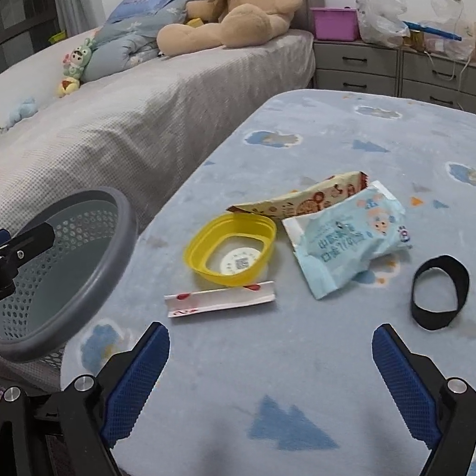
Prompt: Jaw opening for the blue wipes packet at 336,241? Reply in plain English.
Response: Just about 5.6 cm.

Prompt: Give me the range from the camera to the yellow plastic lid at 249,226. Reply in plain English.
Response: It's about 25.2 cm away.

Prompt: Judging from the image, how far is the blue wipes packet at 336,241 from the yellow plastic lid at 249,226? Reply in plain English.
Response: roughly 8.2 cm

